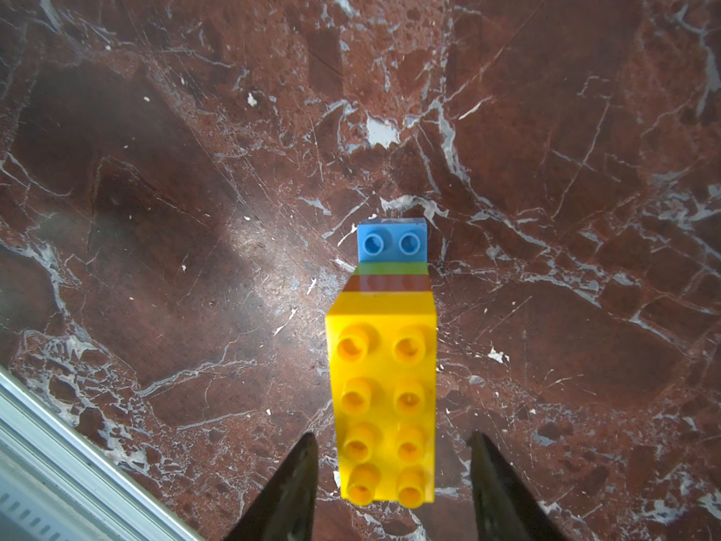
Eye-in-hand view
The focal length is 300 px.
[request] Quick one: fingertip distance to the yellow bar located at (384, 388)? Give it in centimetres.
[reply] 2.0 centimetres
